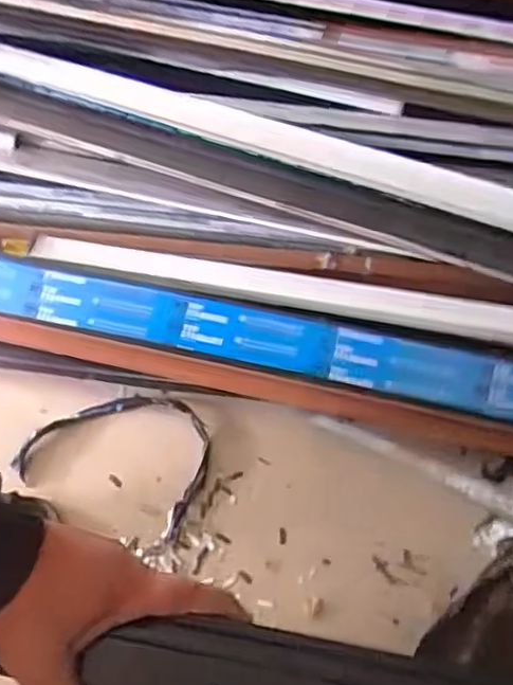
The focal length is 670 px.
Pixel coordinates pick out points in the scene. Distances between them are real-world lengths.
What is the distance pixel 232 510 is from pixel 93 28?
94.0 cm

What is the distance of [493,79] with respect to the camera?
3.861 feet

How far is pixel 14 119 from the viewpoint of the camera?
3.758 feet

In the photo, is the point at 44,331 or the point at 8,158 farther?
the point at 8,158

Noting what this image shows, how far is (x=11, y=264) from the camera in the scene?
107.1 centimetres

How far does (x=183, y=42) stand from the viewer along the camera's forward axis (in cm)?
123.0

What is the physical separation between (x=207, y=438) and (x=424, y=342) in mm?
375

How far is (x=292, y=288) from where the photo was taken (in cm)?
108.9

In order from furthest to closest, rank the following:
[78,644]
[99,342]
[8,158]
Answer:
[8,158]
[99,342]
[78,644]

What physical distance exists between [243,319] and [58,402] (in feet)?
1.162

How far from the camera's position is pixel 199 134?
1120 mm

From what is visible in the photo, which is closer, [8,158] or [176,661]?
[176,661]

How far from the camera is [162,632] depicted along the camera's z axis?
1.305ft

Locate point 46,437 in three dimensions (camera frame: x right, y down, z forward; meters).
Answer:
(-0.349, 0.158, 1.100)

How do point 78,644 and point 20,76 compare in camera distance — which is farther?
point 20,76

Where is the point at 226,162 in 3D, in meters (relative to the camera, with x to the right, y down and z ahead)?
(-0.049, -0.295, 1.093)

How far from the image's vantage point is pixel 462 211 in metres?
1.060

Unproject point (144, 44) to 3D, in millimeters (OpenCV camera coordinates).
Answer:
(-213, -565, 1255)

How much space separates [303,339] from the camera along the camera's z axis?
1.020 meters

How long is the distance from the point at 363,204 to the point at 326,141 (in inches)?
4.99

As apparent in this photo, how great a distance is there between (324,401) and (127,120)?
584 millimetres

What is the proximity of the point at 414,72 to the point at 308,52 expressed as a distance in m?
0.194

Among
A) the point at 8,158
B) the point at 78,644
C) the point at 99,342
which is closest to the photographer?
the point at 78,644
